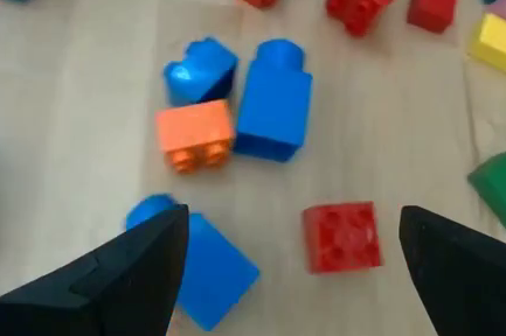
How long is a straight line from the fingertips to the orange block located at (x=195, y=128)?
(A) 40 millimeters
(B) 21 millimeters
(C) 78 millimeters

C

